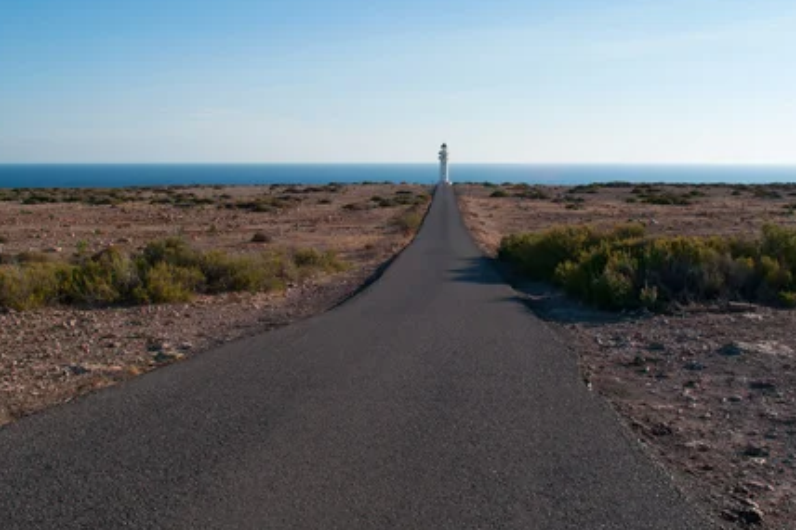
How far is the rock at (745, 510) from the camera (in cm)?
541.4
